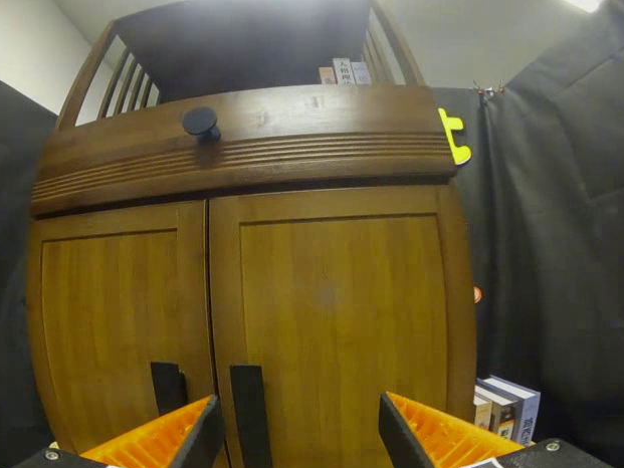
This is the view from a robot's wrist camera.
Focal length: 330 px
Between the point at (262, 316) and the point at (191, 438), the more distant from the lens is the point at (262, 316).
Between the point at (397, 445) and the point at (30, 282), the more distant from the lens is the point at (30, 282).
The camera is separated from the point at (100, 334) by 0.297 m.
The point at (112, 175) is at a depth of 0.334 m.
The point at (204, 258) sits 0.318 m from the camera.
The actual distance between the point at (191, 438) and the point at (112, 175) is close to 0.356 m.
